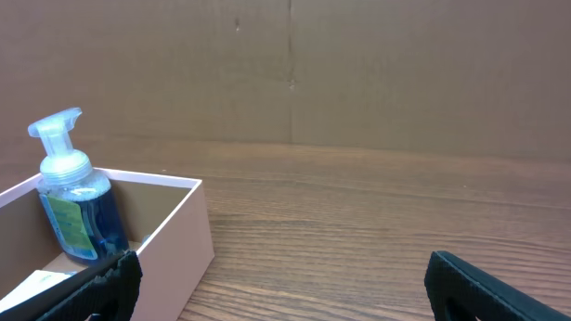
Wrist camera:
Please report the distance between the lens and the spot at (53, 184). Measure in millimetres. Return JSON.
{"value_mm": 289}
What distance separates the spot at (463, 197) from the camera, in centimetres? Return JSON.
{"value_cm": 45.8}
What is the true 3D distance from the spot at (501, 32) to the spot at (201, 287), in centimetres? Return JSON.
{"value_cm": 58.1}
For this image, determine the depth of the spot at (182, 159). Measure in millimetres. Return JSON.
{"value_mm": 586}
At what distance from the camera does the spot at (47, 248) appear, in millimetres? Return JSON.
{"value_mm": 336}
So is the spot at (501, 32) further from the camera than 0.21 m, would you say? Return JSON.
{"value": true}
